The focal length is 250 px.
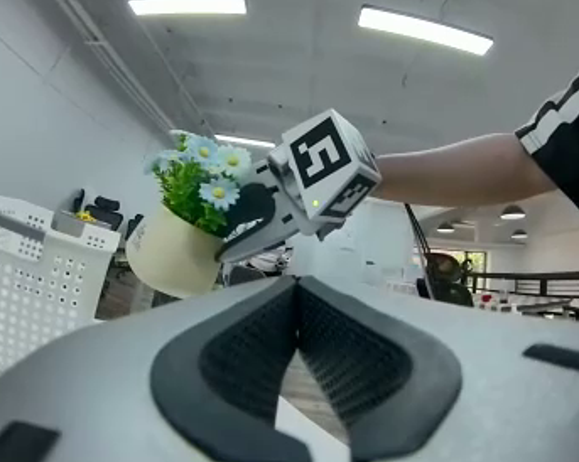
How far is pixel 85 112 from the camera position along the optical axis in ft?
8.896

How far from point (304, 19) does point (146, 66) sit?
9.068 ft

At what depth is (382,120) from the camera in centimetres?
434.3

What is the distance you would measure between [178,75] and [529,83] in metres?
5.623

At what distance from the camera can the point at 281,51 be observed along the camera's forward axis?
2.952 m

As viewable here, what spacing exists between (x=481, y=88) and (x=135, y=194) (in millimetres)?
6155

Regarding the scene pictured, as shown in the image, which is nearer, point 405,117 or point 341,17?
point 341,17

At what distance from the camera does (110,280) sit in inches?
135.06

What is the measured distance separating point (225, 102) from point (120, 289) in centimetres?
381.8

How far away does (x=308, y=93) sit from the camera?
389.0 centimetres

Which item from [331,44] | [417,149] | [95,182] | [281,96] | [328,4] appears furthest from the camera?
[417,149]

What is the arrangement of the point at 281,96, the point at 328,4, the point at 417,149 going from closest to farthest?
1. the point at 328,4
2. the point at 281,96
3. the point at 417,149

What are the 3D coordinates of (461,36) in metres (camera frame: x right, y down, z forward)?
(1.403, -1.454, 1.371)

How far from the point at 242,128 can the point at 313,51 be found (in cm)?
328.1

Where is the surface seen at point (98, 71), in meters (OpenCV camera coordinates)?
(-2.765, -2.047, 2.622)

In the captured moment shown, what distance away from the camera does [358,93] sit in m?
3.634

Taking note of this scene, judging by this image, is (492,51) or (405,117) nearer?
(492,51)

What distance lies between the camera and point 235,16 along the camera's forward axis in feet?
7.811

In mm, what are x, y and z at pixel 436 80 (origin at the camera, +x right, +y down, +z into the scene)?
(2186, -2087, 2925)

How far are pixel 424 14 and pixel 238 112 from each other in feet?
13.305

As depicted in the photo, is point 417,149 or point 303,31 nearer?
point 303,31

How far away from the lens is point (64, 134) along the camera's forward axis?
2528 mm

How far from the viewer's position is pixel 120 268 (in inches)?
152.47
